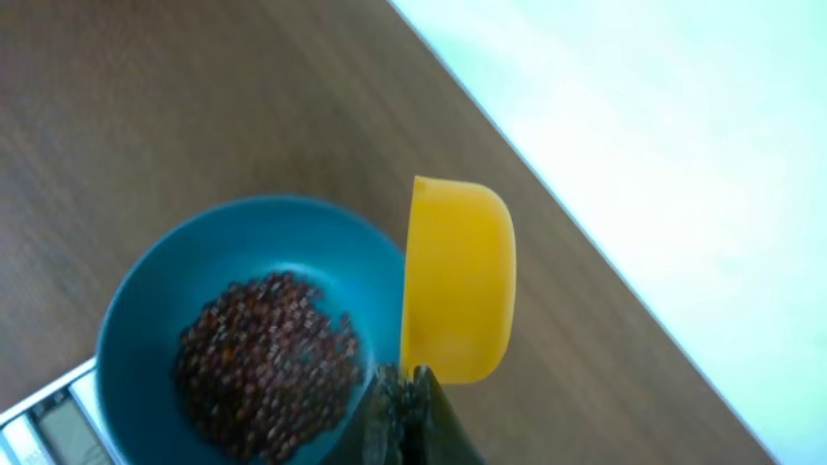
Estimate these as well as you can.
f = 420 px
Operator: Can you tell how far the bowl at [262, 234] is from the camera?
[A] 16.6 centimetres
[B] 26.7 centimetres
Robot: B
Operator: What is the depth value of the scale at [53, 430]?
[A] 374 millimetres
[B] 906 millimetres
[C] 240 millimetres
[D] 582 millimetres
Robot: C
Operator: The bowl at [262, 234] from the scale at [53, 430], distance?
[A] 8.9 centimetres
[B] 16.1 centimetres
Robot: B
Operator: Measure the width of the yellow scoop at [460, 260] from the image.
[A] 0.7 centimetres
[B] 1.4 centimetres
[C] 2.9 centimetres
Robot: C
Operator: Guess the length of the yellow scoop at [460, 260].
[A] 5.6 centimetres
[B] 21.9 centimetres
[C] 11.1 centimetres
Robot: A
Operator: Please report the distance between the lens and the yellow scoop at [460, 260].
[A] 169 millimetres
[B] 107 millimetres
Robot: B
